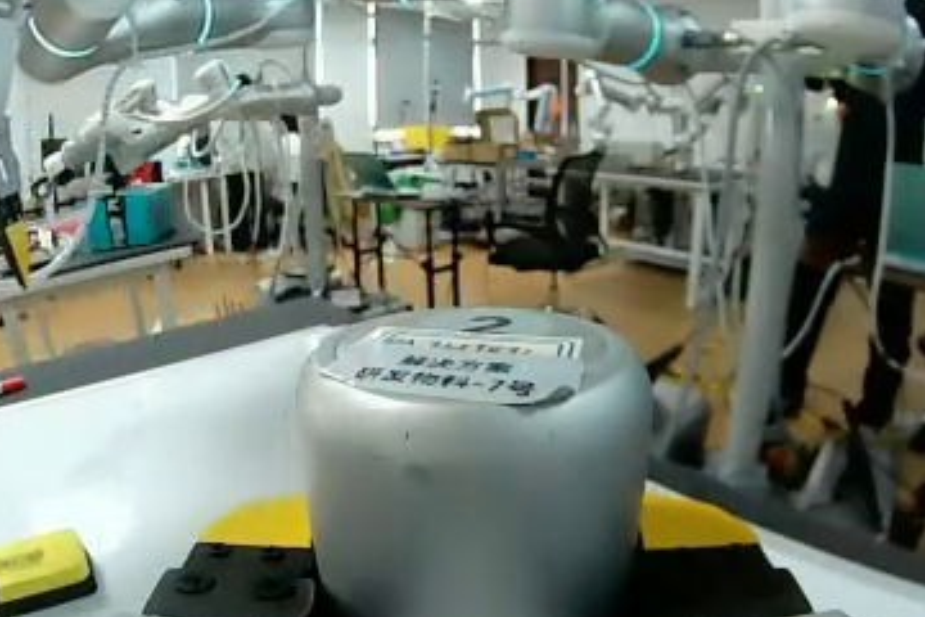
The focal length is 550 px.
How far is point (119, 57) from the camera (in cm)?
45.8
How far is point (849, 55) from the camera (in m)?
0.432
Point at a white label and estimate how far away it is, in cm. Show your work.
Position in the image: (512, 371)
Edge pixels: (335, 361), (582, 374)
Apparent size = sqrt((582 - 335)^2 + (374 - 361)^2) = 247 px
Physical size: about 3.4 cm
Distance = focal length * physical size / apparent size = 550 * 3.4 / 247 = 7.6 cm
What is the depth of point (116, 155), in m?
1.378
